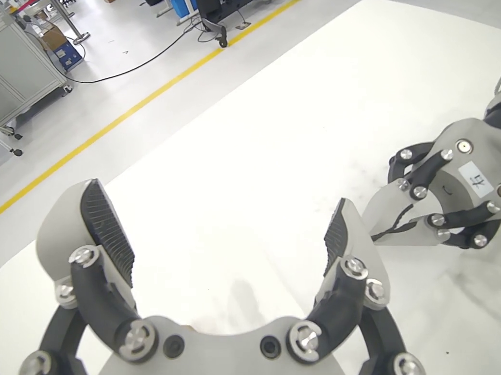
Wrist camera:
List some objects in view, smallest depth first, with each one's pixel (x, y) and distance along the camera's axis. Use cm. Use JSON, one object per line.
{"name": "cardboard box", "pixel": [53, 37], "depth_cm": 277.4}
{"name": "blue box", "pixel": [67, 55], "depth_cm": 292.9}

